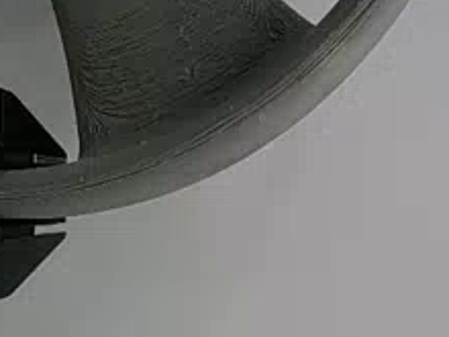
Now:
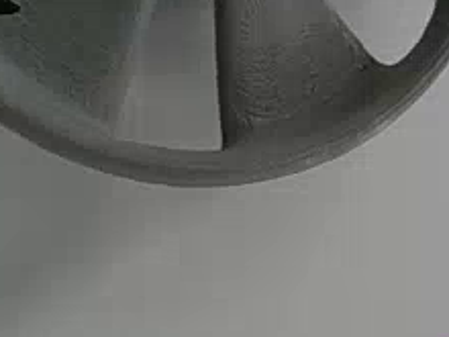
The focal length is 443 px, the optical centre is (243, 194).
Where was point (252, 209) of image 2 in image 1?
[168, 233]
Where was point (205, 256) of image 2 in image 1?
[114, 284]
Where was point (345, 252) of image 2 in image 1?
[280, 289]
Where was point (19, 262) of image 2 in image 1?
out of view
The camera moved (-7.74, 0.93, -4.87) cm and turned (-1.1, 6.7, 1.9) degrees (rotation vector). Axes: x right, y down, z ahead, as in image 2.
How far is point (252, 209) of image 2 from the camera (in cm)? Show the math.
Match in image 1: (168, 233)
Lens distortion: small
Corrected for the turn = (168, 233) rotated by (1.1, -6.7, -1.9) degrees = (115, 229)
Parallax in x = 115 - 252 = -137 px
Pixels from centre = 115 - 243 = -128 px
Depth = (focal length * move right - pixels from centre * move ahead) / parallax = (443 * (-7.74) - (-128) * (-4.87)) / (-137) = (-3428.82 - 623.36) / (-137) = -4052.18 / (-137) = 29.6 cm
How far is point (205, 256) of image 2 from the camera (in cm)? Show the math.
Match in image 1: (114, 284)
Lens distortion: small
Corrected for the turn = (114, 284) rotated by (1.1, -6.7, -1.9) degrees = (59, 284)
Parallax in x = 59 - 205 = -146 px
Pixels from centre = 59 - 243 = -184 px
Depth = (focal length * move right - pixels from centre * move ahead) / parallax = (443 * (-7.74) - (-184) * (-4.87)) / (-146) = (-3428.82 - 896.08) / (-146) = -4324.9 / (-146) = 29.6 cm
